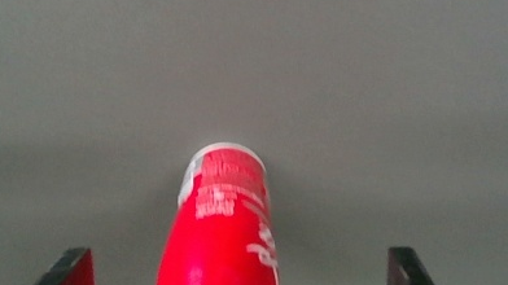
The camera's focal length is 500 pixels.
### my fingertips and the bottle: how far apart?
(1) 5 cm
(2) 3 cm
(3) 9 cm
(2) 3 cm

